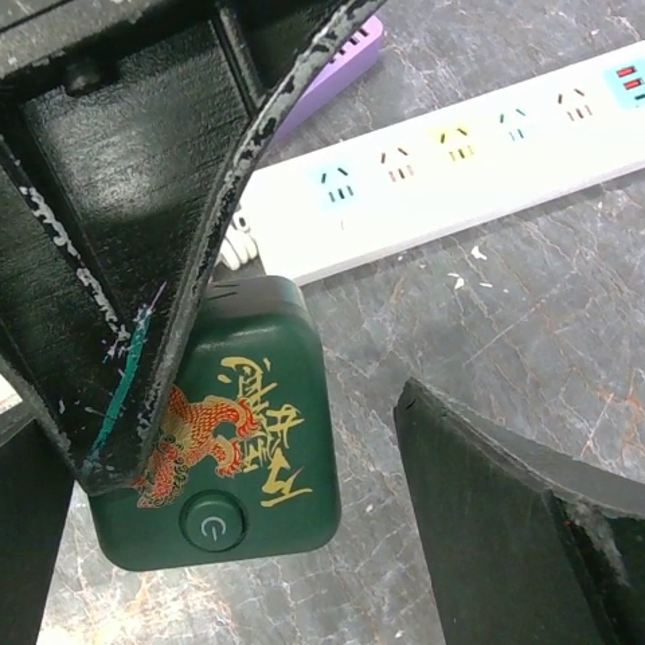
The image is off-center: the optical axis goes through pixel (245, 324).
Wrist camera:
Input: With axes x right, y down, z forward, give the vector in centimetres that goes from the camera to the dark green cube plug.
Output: (-0.3, 3.8, 12.8)
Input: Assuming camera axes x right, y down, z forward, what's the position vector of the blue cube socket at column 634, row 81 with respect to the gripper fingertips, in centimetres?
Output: (25.9, -17.8, 23.1)
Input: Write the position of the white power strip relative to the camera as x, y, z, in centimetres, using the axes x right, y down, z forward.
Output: (23.1, -13.4, 37.7)
